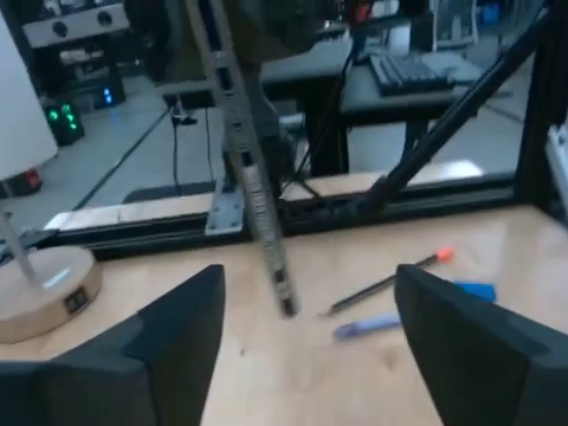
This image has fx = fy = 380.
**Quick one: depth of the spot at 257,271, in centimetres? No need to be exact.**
Roughly 46 cm from the viewpoint.

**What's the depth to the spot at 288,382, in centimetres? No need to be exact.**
Roughly 32 cm from the viewpoint.

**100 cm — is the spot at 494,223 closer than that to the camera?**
Yes.

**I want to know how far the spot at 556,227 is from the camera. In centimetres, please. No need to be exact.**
I'd say 47 cm.

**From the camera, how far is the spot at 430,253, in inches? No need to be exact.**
18 in or so.

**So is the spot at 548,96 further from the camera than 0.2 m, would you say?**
Yes.

